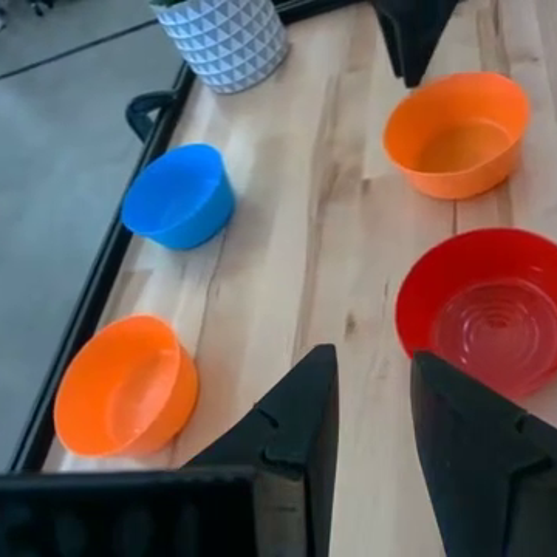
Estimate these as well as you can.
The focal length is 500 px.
Between the orange bowl located at (129,389) and the red bowl located at (492,304), which is at greater depth? -> orange bowl
Give the depth of the small round blue plastic bowl located at (169,201) relative to the camera. (in inches) -> 21.7
Hey, how wide's the orange bowl located at (129,389)? (in inches) -> 4.6
